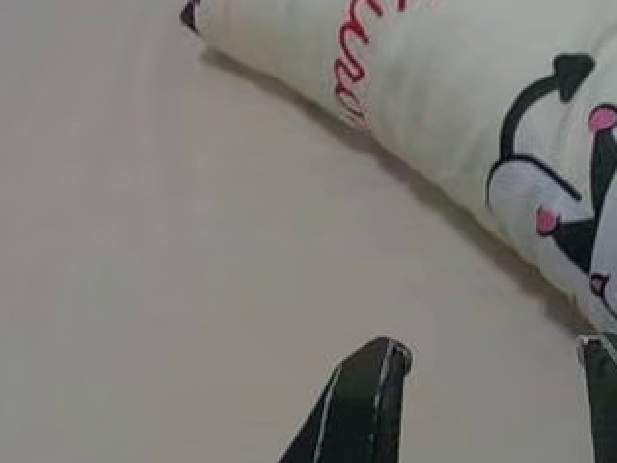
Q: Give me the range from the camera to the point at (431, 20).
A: The point at (431, 20) sits about 13.7 in away.
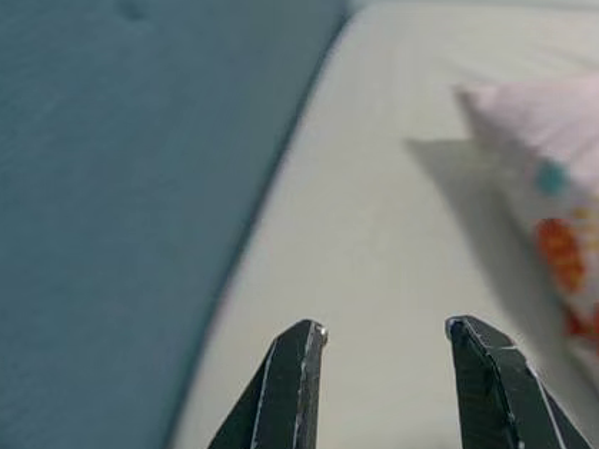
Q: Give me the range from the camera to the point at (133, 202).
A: The point at (133, 202) sits about 14.6 in away.
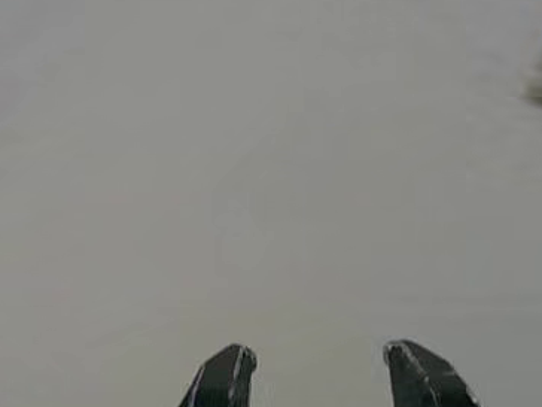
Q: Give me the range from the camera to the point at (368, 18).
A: The point at (368, 18) sits about 13.9 in away.
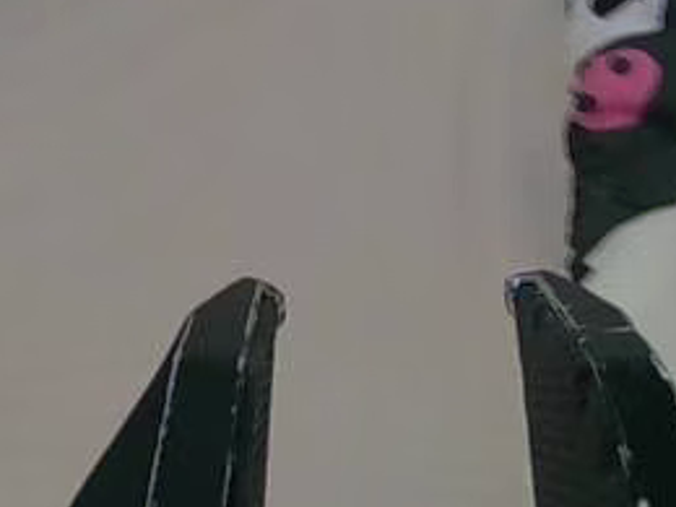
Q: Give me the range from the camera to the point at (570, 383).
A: The point at (570, 383) sits about 3.7 in away.
